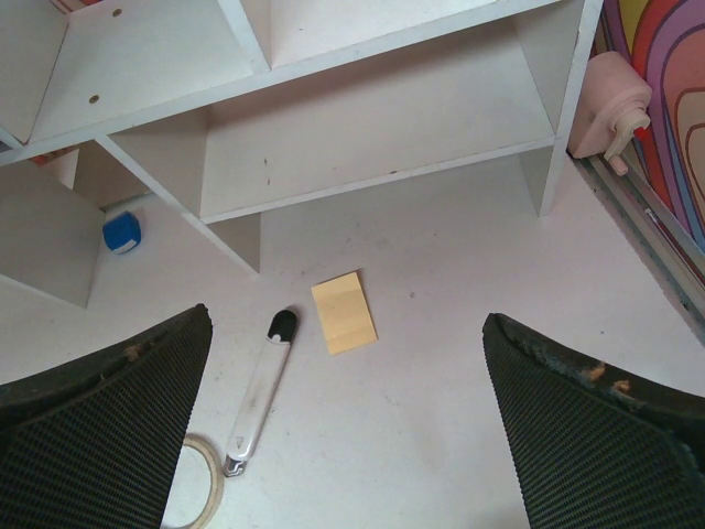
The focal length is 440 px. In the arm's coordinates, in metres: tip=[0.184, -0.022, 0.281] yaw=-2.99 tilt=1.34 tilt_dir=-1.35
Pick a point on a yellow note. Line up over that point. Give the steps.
Yellow note: at (344, 313)
Spot straight below the gripper: (433, 422)
Gap right in the picture ~ -0.084 m
Gap up in the picture ~ 0.108 m
Picture right, in the arm's axes = (cos(yaw), sin(yaw)) = (cos(-2.99), sin(-2.99)) = (-0.989, -0.151)
Picture up, in the arm's axes = (-sin(yaw), cos(yaw)) = (0.151, -0.989)
Move = gap right * picture right + gap up * picture up = -0.084 * (-0.989, -0.151) + 0.108 * (0.151, -0.989) = (0.099, -0.094) m
Target = tip + move = (0.184, -0.022) + (0.099, -0.094) = (0.283, -0.116) m
Distance to move = sqrt(0.099**2 + (-0.094)**2) = 0.137 m
Lined up to begin with (within 0.02 m)? 0.137 >= 0.02, so no
